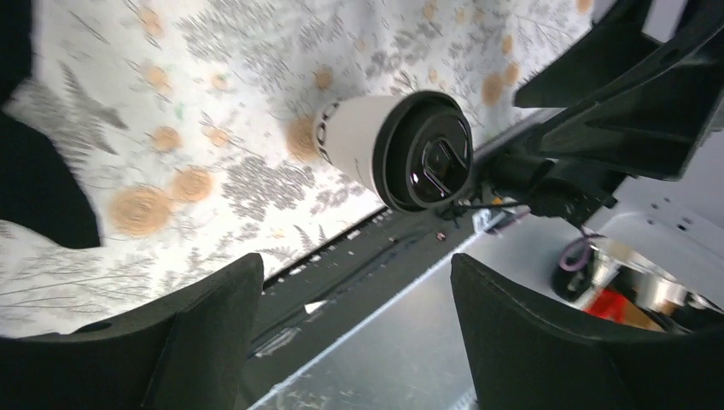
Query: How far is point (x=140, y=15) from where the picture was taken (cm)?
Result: Its depth is about 23.6 centimeters.
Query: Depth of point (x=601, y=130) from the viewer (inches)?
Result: 8.2 inches, roughly.
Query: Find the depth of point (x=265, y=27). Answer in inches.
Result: That's 11.1 inches.
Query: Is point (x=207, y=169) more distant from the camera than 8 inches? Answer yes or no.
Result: Yes.
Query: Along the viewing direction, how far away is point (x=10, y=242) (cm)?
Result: 23.4 centimeters.
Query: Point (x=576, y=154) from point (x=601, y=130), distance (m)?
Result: About 0.018 meters.
